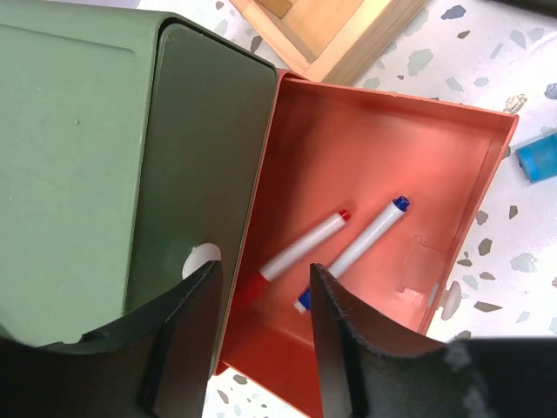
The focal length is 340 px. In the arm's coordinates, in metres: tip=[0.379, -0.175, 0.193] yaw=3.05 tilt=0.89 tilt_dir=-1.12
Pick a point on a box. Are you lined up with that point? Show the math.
Box: pixel (362, 30)
Where the gripper would land if lowered vertically: (346, 235)
Offset right in the image: about -0.001 m
Offset up in the image: about 0.141 m
Image right, in the arm's axes = (cos(yaw), sin(yaw)) = (cos(3.05), sin(3.05)) = (-0.996, 0.091)
Image up, in the arm's axes = (-sin(yaw), cos(yaw)) = (-0.091, -0.996)
Move = offset right * image right + offset up * image up = -0.001 * (-0.996, 0.091) + 0.141 * (-0.091, -0.996) = (-0.012, -0.141) m
Target = tip + move = (0.379, -0.175) + (-0.012, -0.141) = (0.367, -0.316) m
Distance to move = sqrt((-0.012)^2 + (-0.141)^2) = 0.142 m
Lined up (within 0.02 m)? 0.142 >= 0.02, so no
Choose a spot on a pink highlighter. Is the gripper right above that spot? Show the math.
Pink highlighter: pixel (250, 291)
Where the gripper would land if lowered vertically: (346, 235)
Offset right in the image: about -0.074 m
Offset up in the image: about -0.051 m
Image right, in the arm's axes = (cos(yaw), sin(yaw)) = (cos(3.05), sin(3.05)) = (-0.996, 0.091)
Image up, in the arm's axes = (-sin(yaw), cos(yaw)) = (-0.091, -0.996)
Move = offset right * image right + offset up * image up = -0.074 * (-0.996, 0.091) + (-0.051) * (-0.091, -0.996) = (0.078, 0.044) m
Target = tip + move = (0.379, -0.175) + (0.078, 0.044) = (0.457, -0.131) m
Distance to move = sqrt(0.078^2 + 0.044^2) = 0.090 m
Lined up (within 0.02 m)? 0.090 >= 0.02, so no
